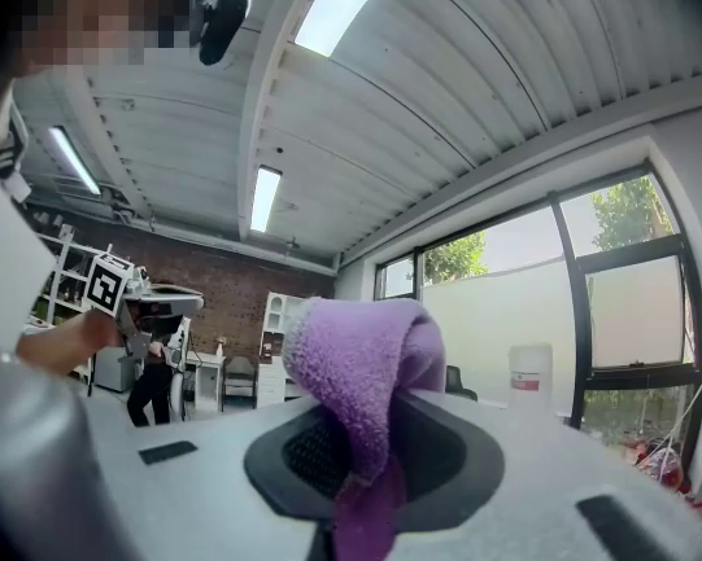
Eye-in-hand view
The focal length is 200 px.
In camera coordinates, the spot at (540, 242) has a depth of 1.2m.
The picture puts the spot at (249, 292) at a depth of 3.4m.
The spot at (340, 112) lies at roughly 1.3m from the camera.
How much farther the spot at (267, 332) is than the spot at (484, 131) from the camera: 2.1m.
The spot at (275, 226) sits 3.1m from the camera.
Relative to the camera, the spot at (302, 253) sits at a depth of 4.0m.
